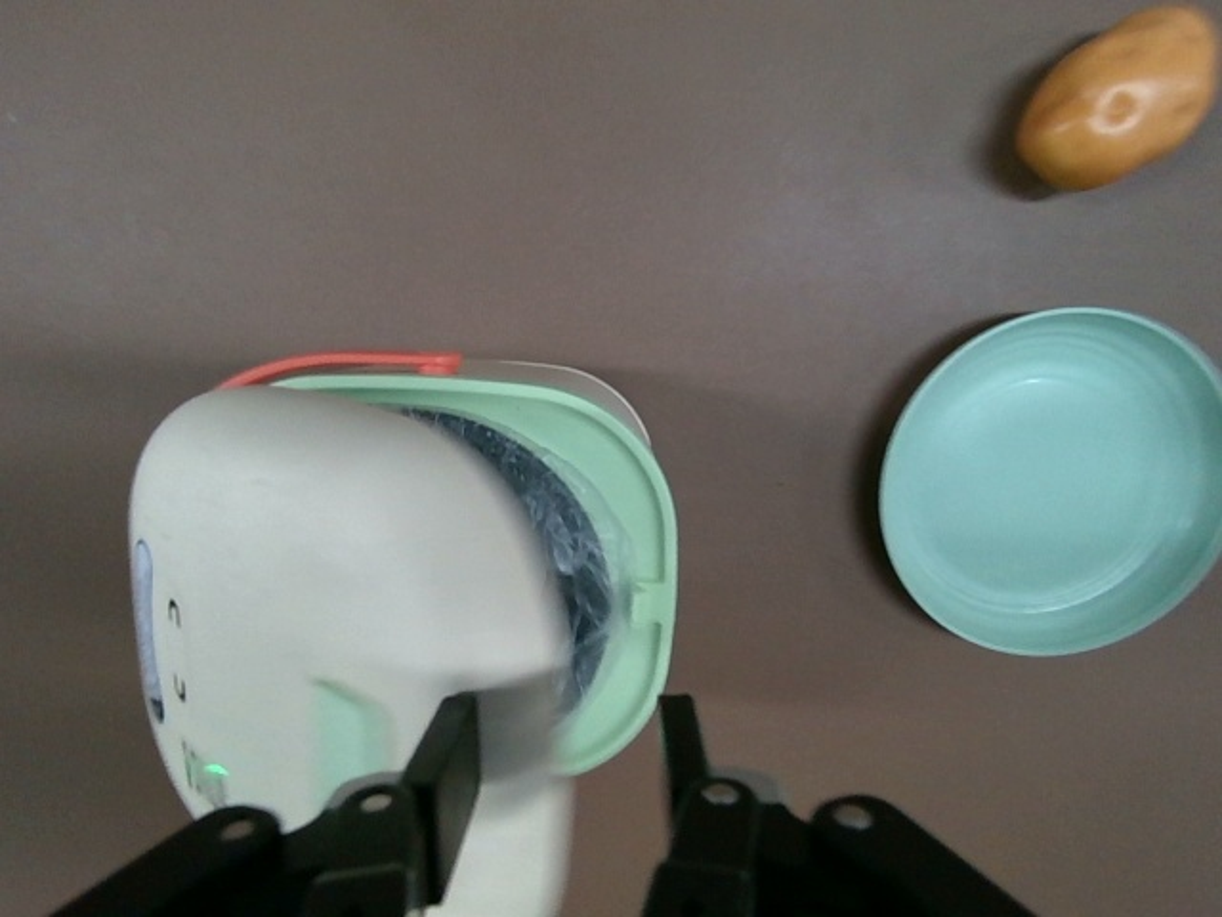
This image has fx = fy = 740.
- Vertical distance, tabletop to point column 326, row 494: 27.1 cm
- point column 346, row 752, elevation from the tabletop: 27.3 cm
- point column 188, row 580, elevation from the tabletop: 25.4 cm
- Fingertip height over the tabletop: 27.5 cm
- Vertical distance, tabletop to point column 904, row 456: 1.6 cm
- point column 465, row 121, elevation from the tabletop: 0.0 cm
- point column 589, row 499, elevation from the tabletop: 17.4 cm
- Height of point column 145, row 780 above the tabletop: 0.0 cm
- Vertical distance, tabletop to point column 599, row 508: 17.3 cm
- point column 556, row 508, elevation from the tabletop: 18.4 cm
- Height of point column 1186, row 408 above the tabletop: 1.5 cm
